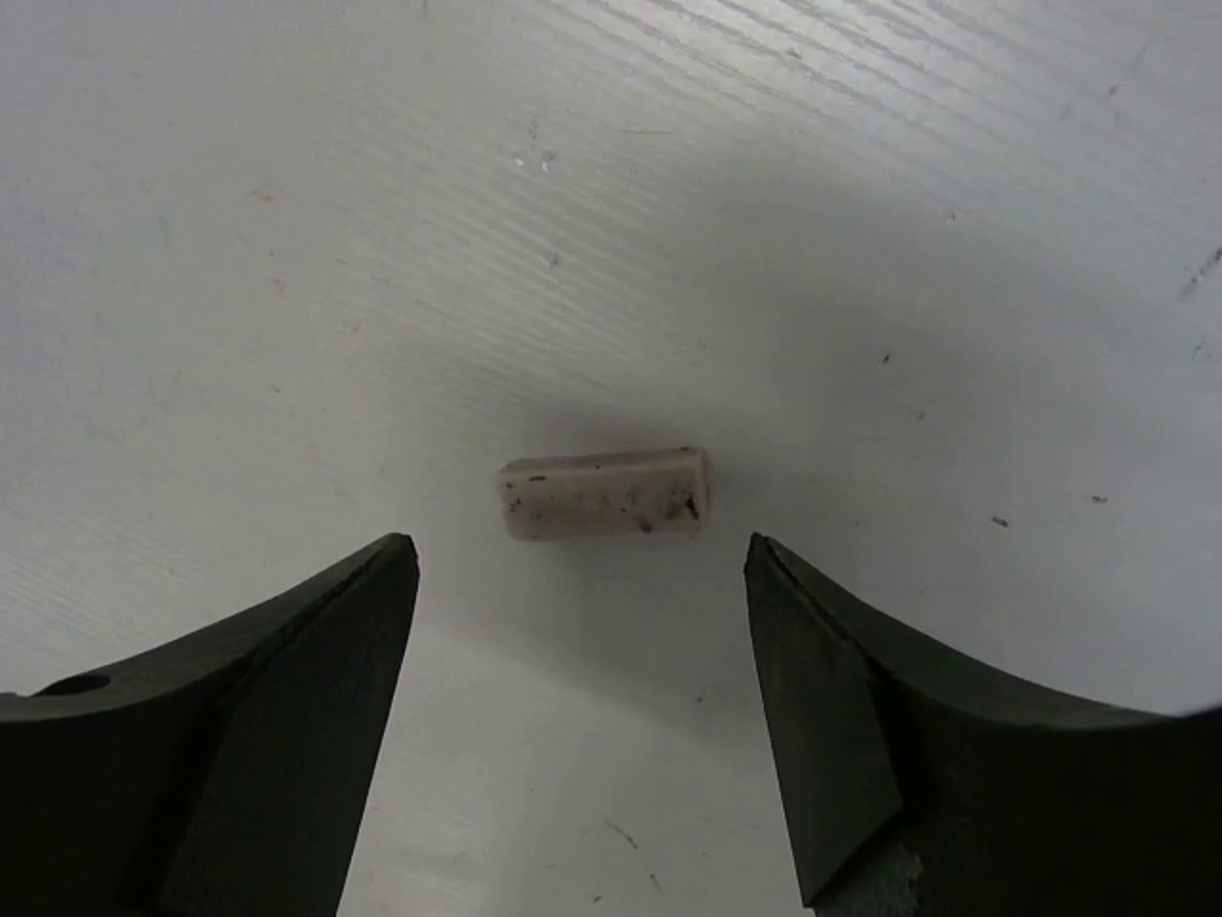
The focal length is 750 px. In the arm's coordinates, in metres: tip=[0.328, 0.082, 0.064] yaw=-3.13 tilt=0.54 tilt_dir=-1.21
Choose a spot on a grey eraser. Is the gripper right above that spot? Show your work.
Grey eraser: at (606, 493)
Where the gripper would land: (621, 473)
Offset right in the picture ≈ -0.004 m
Offset up in the picture ≈ -0.006 m
Picture right, in the arm's axes = (cos(yaw), sin(yaw)) = (cos(-3.13), sin(-3.13)) = (-1.000, -0.012)
Picture up, in the arm's axes = (-sin(yaw), cos(yaw)) = (0.012, -1.000)
Move = offset right × picture right + offset up × picture up = -0.004 × (-1.000, -0.012) + (-0.006) × (0.012, -1.000) = (0.004, 0.006) m
Target = tip + move = (0.328, 0.082) + (0.004, 0.006) = (0.332, 0.088) m
Length of the move = √(0.004² + 0.006²) = 0.007 m
Lined up (within 0.02 m)? 0.007 < 0.02, so yes
